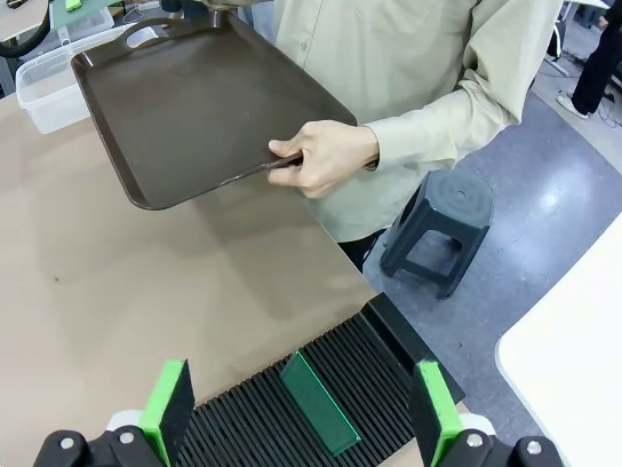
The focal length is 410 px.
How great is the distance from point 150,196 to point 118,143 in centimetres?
11.2

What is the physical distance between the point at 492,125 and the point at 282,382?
0.436 metres

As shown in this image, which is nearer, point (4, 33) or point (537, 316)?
point (537, 316)

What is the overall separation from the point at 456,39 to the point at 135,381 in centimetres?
62.7

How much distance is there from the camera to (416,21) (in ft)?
1.556

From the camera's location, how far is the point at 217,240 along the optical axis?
0.614 m

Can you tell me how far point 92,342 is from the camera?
492 mm

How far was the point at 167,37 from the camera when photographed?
640mm

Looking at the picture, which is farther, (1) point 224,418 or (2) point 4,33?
(2) point 4,33

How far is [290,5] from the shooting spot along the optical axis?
0.578 metres

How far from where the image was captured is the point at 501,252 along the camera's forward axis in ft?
5.794

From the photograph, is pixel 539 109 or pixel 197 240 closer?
pixel 197 240

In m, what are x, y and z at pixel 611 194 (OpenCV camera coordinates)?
(1.965, -0.285, 2.162)

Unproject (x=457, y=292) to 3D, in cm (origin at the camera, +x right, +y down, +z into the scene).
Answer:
(61.3, 23.9, 161.6)

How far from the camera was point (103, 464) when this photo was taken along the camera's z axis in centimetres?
8.2

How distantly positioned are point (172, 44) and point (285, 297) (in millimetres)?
479

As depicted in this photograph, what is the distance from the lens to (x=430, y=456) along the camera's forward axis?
101 mm

